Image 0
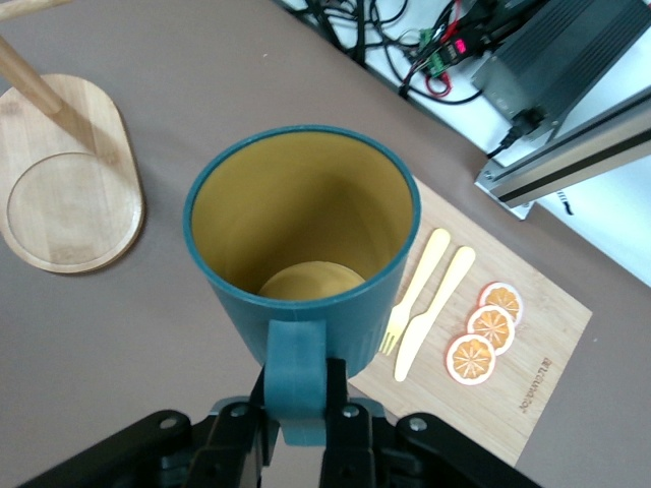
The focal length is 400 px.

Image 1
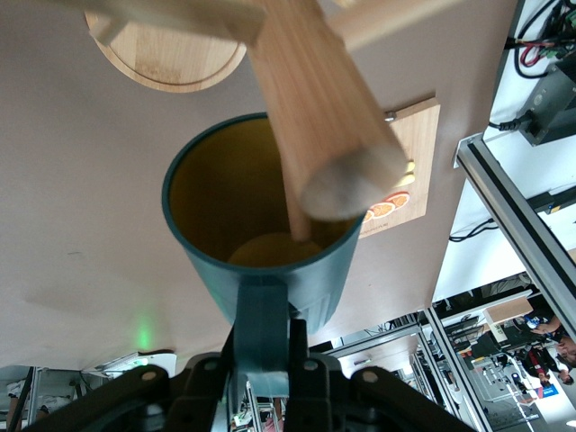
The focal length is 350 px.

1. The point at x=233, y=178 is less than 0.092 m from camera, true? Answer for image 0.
No.
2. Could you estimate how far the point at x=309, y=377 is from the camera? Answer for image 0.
Looks like 0.119 m.
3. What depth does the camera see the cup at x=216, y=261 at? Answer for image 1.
Looks like 0.124 m.
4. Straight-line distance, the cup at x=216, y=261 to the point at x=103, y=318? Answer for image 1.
Looks like 0.811 m.
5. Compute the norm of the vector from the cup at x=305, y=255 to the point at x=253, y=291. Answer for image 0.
Best guess: 0.036 m.
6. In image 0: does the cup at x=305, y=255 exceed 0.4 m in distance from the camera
No.
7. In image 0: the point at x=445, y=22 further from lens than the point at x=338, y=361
Yes.
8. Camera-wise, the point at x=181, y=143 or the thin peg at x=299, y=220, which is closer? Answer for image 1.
Should be the thin peg at x=299, y=220.
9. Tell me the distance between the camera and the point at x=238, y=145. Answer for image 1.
It's about 0.171 m away.
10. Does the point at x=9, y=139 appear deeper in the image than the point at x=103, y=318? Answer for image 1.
No.
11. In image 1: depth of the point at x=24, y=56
About 0.300 m from the camera.
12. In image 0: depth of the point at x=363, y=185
The depth is 0.172 m.
